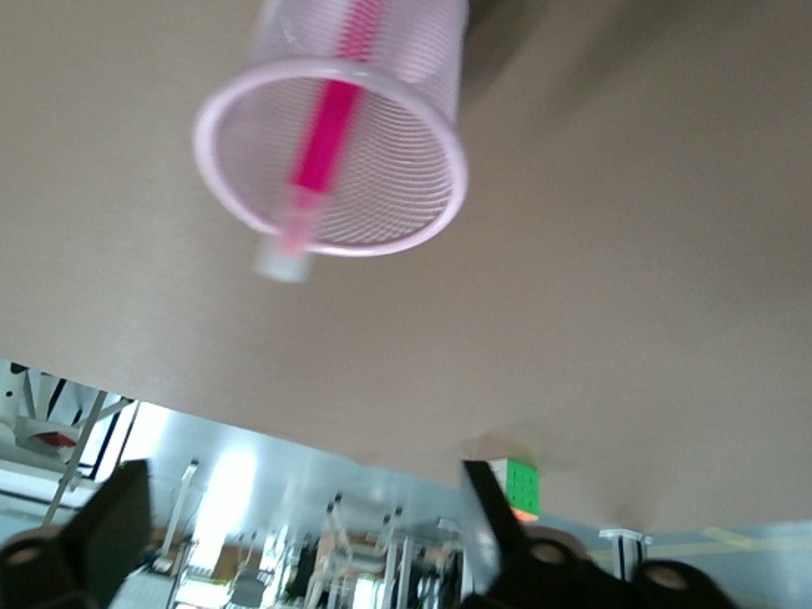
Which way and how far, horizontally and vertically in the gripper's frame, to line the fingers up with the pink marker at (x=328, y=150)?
right: 0.5 centimeters and up: 9.8 centimeters
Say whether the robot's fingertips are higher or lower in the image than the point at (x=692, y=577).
higher
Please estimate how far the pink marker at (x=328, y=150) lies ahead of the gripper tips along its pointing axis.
~4.9 centimeters
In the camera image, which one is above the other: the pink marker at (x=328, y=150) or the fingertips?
the pink marker at (x=328, y=150)
